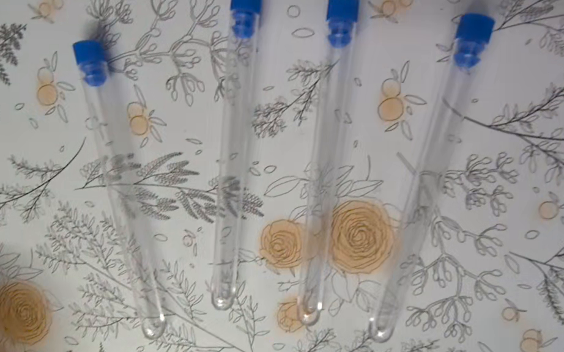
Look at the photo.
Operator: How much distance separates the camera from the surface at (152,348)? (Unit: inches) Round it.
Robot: 10 inches.
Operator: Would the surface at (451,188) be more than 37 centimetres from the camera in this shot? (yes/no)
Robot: No.
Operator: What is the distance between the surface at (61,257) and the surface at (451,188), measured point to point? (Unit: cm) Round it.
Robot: 23 centimetres.
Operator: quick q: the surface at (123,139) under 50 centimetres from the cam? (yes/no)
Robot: Yes.
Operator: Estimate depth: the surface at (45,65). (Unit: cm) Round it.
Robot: 24 centimetres.
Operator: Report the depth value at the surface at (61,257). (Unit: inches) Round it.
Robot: 10 inches.
